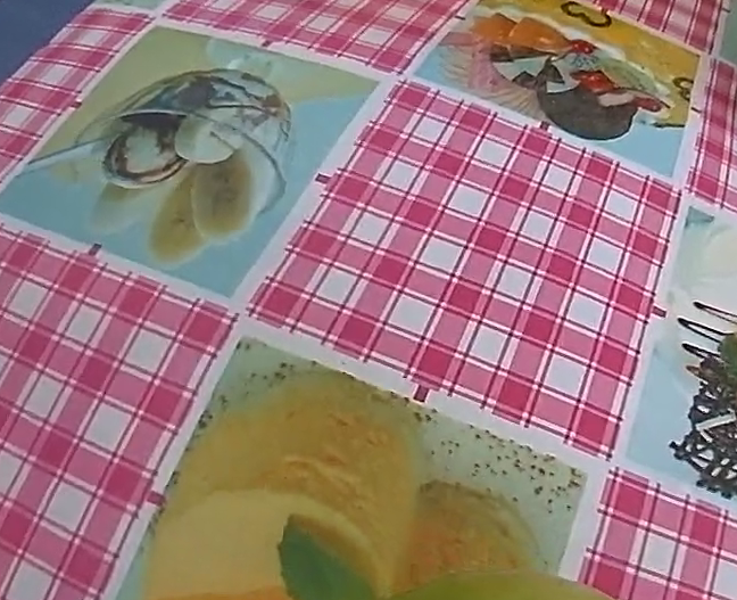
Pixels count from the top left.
Seen from the camera, which is farther off, the point at (566, 8) or the point at (187, 453)?
the point at (566, 8)
Which is closer to where the photo was taken from, the point at (42, 536) or the point at (611, 17)?
the point at (42, 536)
What's the additional depth of the point at (21, 6) compared with the point at (288, 208)?
72 mm
What's the camera depth reading for the point at (6, 498)?
182 mm
